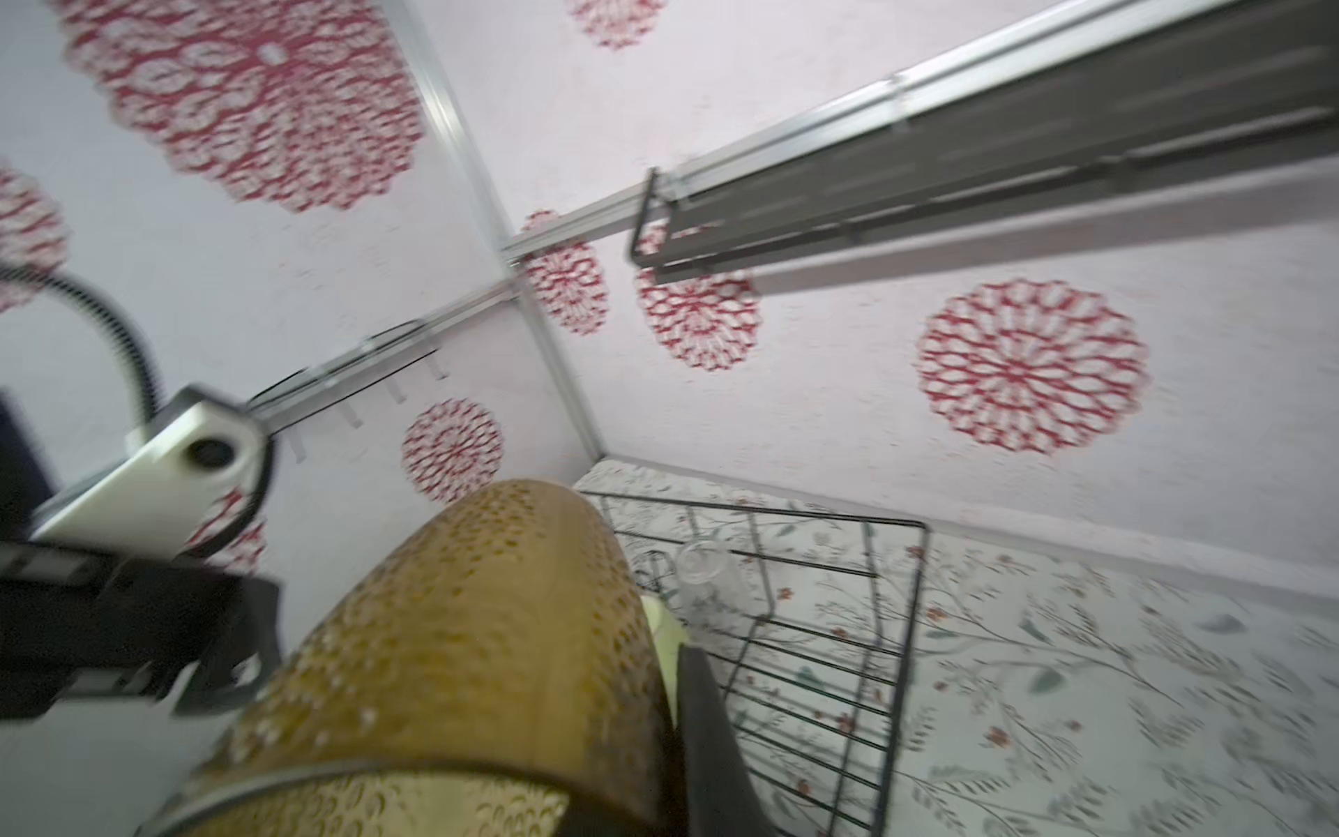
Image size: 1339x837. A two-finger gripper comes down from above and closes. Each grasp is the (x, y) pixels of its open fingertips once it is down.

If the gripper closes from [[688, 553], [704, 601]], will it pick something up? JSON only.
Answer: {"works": true}

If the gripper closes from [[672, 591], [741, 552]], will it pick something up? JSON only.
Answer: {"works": true}

